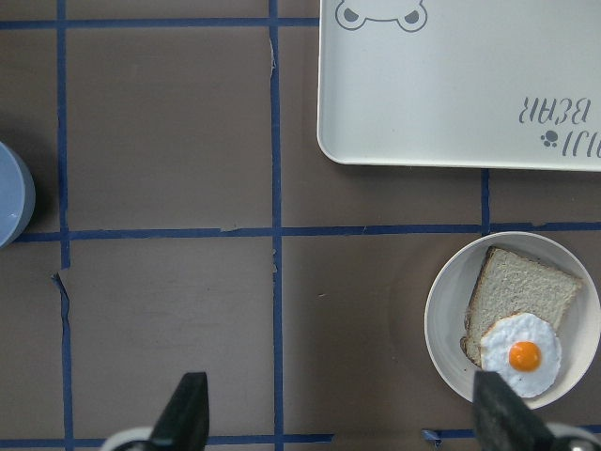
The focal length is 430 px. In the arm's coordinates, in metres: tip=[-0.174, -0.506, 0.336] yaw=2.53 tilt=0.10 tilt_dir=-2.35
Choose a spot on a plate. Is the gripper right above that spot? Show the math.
Plate: at (578, 333)
Spot straight below the gripper: (309, 274)
Offset right in the picture: about 0.303 m
Offset up in the picture: about -0.067 m
Picture right, in the arm's axes = (cos(yaw), sin(yaw)) = (cos(2.53), sin(2.53)) = (-0.819, 0.574)
Picture up, in the arm's axes = (-sin(yaw), cos(yaw)) = (-0.574, -0.819)
Move = offset right * picture right + offset up * picture up = 0.303 * (-0.819, 0.574) + (-0.067) * (-0.574, -0.819) = (-0.210, 0.229) m
New position = tip + move = (-0.174, -0.506) + (-0.210, 0.229) = (-0.384, -0.277) m
Distance to move = sqrt((-0.210)^2 + 0.229^2) = 0.311 m
Lined up (within 0.02 m)? 0.311 >= 0.02, so no
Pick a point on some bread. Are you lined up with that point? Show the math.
Bread: at (514, 284)
Spot straight below the gripper: (309, 274)
Offset right in the picture: about 0.225 m
Offset up in the picture: about -0.011 m
Picture right, in the arm's axes = (cos(yaw), sin(yaw)) = (cos(2.53), sin(2.53)) = (-0.819, 0.574)
Picture up, in the arm's axes = (-sin(yaw), cos(yaw)) = (-0.574, -0.819)
Move = offset right * picture right + offset up * picture up = 0.225 * (-0.819, 0.574) + (-0.011) * (-0.574, -0.819) = (-0.178, 0.138) m
New position = tip + move = (-0.174, -0.506) + (-0.178, 0.138) = (-0.352, -0.368) m
Distance to move = sqrt((-0.178)^2 + 0.138^2) = 0.225 m
Lined up (within 0.02 m)? 0.225 >= 0.02, so no
